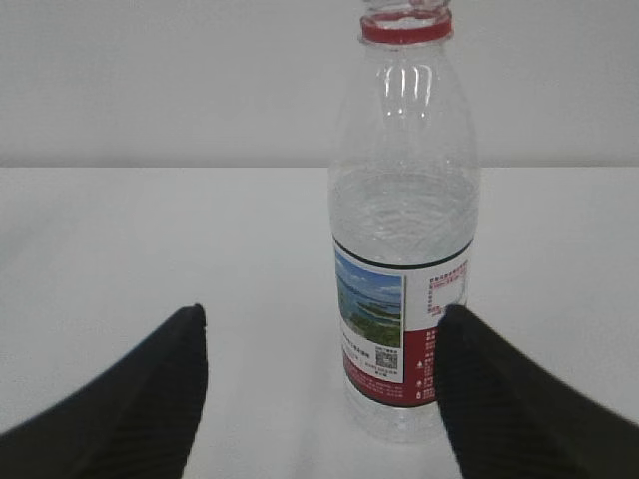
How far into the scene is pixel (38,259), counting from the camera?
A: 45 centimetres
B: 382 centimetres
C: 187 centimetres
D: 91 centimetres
A
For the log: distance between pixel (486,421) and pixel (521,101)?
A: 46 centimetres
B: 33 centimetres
A
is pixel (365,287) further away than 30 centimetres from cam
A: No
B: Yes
A
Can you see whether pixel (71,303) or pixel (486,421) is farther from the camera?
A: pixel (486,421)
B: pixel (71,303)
B
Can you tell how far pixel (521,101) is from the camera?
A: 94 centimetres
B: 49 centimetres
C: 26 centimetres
B
